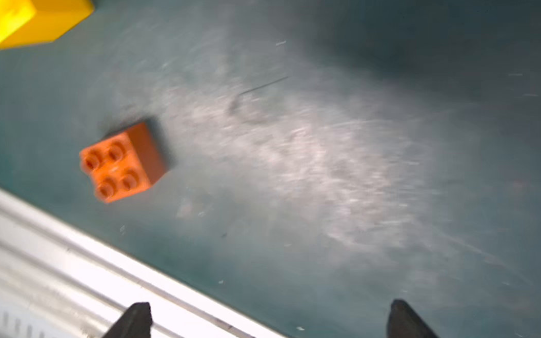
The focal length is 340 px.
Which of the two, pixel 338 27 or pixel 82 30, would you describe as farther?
pixel 82 30

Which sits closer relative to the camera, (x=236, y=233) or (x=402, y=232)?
(x=402, y=232)

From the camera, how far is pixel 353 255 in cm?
20.3

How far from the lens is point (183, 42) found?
17.5 cm

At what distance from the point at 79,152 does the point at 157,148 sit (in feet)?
0.183

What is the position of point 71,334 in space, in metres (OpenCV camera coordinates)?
(-0.155, 0.118, 0.278)

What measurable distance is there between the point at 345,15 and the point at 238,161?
91 millimetres

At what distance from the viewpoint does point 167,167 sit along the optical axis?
206mm

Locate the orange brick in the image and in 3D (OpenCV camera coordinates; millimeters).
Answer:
(124, 160), at (-80, -5, 188)

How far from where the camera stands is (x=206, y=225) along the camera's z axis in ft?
0.710

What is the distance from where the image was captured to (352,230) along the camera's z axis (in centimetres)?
19.7

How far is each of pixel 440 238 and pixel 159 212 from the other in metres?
0.162

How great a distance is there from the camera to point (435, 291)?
0.202m

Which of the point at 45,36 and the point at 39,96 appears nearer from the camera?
the point at 45,36

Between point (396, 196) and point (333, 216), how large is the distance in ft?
0.113

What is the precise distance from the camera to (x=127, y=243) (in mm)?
235

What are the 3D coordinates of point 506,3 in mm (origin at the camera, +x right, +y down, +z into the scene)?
(99, -65, 141)

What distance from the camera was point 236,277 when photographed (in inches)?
8.94
